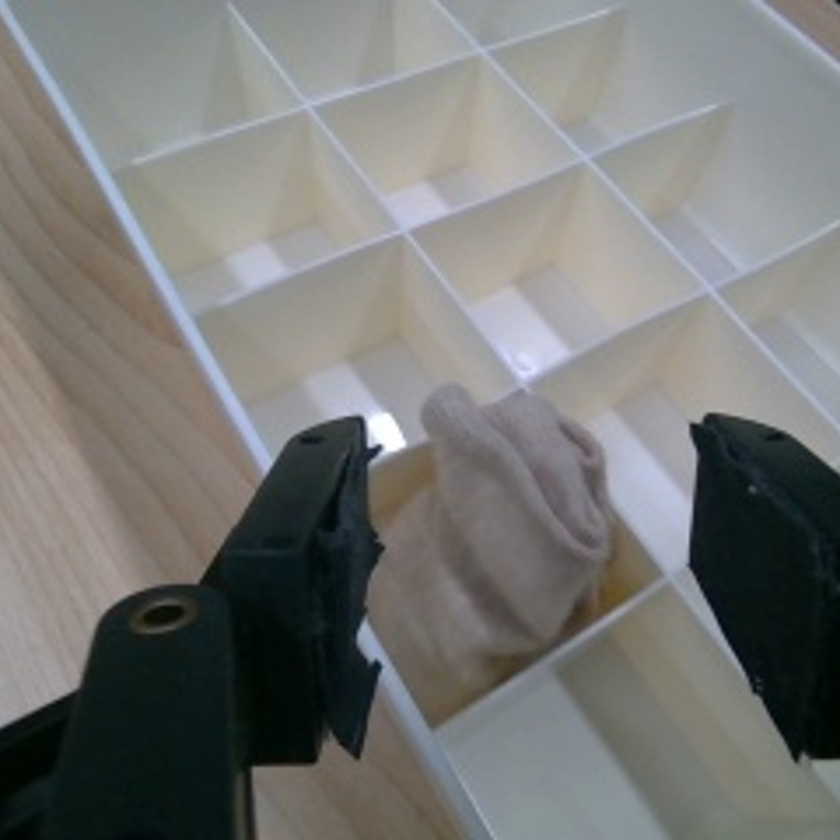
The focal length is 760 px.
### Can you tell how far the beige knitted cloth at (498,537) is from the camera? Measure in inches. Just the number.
6.1

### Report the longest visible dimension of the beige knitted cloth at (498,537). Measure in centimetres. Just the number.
7.5

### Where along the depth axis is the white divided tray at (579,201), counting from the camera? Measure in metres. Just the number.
0.240

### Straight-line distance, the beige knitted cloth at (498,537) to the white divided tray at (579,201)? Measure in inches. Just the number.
5.1

